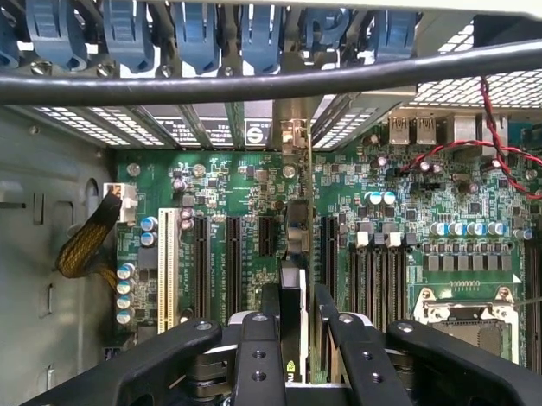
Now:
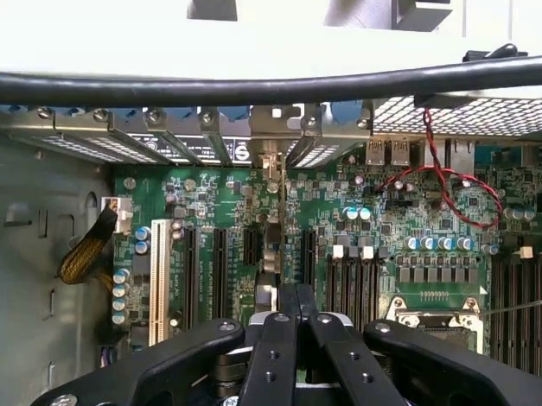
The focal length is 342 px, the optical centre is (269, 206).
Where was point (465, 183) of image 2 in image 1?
[495, 163]
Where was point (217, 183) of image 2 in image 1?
[228, 168]
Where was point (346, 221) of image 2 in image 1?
[368, 207]
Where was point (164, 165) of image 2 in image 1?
[171, 149]
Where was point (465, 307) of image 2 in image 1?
[498, 297]
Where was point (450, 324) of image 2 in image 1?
[483, 316]
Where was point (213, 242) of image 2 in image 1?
[226, 232]
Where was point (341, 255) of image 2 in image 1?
[365, 242]
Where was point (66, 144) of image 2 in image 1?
[65, 116]
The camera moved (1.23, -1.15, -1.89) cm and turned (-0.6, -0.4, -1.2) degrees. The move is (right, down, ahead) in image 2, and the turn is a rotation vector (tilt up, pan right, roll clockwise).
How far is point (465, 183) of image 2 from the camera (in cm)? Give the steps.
Same point in image 1: (495, 163)
Lens distortion: small
With the camera's turn undone = (495, 163) rotated by (0.6, 0.4, 1.2) degrees = (500, 164)
Disparity in x = 500 - 465 = 35 px
Pixels from centre = 500 - 269 = 231 px
Depth = (focal length · move right - pixels from centre · move ahead) / disparity = (342 · 1.23 - 231 · (-1.89)) / 35 = (420.66 - (-436.59)) / 35 = 857.25 / 35 = 24.5 cm
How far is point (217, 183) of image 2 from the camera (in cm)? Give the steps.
Same point in image 1: (228, 168)
Lens distortion: small
With the camera's turn undone = (228, 168) rotated by (0.6, 0.4, 1.2) degrees = (231, 164)
Disparity in y = 164 - 183 = -19 px
Pixels from centre = 164 - 206 = -42 px
Depth = (focal length · move down - pixels from centre · move ahead) / disparity = (342 · (-1.15) - (-42) · (-1.89)) / (-19) = (-393.3 - 79.38) / (-19) = -472.68 / (-19) = 24.9 cm
